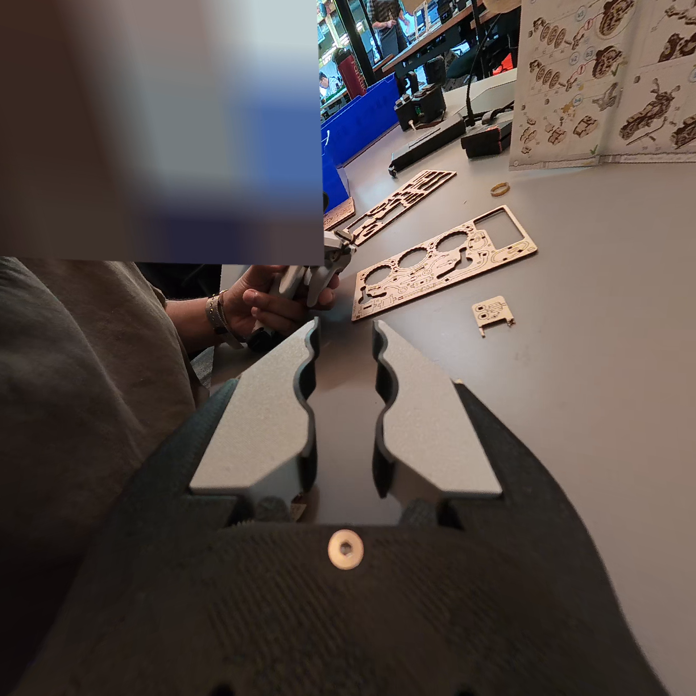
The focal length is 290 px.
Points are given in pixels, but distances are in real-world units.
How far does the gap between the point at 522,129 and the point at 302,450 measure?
374mm

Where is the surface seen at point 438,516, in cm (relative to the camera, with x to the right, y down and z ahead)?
(2.0, 3.8, 6.5)

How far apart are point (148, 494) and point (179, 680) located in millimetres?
34

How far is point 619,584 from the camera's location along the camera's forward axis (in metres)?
0.102

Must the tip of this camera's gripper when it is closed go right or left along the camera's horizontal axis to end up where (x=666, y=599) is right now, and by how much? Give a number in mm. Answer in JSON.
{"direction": "right", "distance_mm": 103}

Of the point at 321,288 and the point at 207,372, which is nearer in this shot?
the point at 321,288

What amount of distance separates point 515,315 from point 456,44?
8.855 feet

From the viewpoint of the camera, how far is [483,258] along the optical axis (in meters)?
0.252

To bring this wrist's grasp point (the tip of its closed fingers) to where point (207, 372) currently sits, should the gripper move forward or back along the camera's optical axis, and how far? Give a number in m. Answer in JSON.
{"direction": "forward", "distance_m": 0.239}

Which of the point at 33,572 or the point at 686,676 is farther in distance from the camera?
the point at 33,572

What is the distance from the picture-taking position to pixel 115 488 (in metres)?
0.197

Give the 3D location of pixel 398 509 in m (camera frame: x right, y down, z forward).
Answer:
(0.027, 0.086, 0.156)

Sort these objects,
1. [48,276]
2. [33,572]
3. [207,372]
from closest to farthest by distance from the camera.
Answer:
[33,572]
[48,276]
[207,372]

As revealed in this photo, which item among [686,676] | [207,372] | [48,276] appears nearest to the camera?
[686,676]

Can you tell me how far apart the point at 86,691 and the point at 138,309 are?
0.298 m

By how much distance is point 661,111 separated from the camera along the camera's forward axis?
0.687 ft

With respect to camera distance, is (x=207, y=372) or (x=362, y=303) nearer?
(x=362, y=303)

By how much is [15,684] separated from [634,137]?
53.6 cm

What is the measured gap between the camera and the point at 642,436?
4.88 inches

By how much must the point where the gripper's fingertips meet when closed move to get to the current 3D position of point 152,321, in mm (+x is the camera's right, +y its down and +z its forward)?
(-187, -11, 127)

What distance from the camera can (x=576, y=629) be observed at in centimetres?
4.2

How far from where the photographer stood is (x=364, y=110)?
81.8cm

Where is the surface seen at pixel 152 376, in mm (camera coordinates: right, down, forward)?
(-176, 25, 264)

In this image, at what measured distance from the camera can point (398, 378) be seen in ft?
0.312

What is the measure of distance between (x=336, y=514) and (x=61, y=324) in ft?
0.743

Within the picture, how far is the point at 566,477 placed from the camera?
0.128 metres

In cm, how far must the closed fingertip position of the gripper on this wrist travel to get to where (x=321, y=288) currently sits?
12.6
